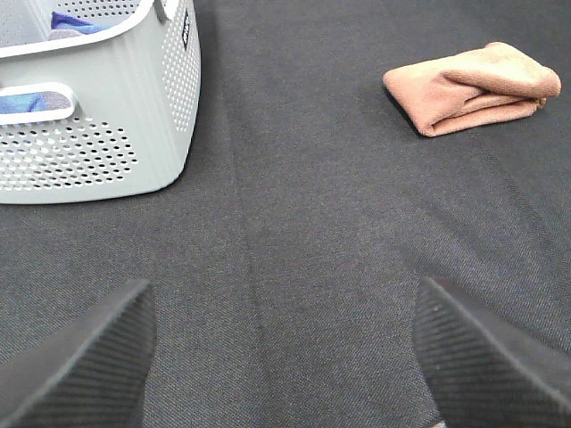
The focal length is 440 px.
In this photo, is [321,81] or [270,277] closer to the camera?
[270,277]

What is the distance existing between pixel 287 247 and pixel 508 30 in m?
0.49

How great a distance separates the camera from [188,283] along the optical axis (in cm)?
40.1

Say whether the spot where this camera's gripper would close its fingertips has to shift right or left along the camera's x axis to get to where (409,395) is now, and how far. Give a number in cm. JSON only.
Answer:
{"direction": "right", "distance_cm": 9.4}

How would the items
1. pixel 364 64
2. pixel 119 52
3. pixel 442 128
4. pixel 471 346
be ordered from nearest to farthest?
1. pixel 471 346
2. pixel 119 52
3. pixel 442 128
4. pixel 364 64

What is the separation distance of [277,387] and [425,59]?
47.2 cm

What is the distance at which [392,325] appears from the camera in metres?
0.37

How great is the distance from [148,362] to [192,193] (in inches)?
14.30

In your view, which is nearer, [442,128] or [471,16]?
[442,128]

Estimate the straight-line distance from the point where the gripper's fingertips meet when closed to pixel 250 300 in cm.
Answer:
27.5

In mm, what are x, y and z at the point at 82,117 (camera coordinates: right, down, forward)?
(-171, -66, 377)

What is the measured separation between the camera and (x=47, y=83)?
344 millimetres

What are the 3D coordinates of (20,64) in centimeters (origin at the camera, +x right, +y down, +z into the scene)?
(-19.4, -9.5, 32.6)

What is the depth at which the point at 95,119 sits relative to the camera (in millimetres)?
381

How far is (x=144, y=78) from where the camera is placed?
14.80 inches

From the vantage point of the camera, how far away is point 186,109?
488 mm

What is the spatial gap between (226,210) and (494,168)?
29.0 centimetres

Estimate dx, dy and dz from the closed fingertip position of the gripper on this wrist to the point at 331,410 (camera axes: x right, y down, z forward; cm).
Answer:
(3.5, 12.8, 20.7)

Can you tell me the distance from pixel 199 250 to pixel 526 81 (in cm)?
40.0

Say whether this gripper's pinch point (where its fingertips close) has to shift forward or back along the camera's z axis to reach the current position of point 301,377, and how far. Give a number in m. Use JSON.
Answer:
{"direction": "forward", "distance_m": 0.223}

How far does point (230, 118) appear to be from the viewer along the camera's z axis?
54.7 centimetres

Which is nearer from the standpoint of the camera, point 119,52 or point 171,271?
point 119,52

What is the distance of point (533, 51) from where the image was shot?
608 mm

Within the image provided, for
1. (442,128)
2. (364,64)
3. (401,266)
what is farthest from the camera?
(364,64)

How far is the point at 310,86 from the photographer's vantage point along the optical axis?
1.909 ft

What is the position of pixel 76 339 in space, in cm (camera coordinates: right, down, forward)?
(-4.0, 2.8, 8.5)

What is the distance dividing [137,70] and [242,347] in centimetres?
24.3
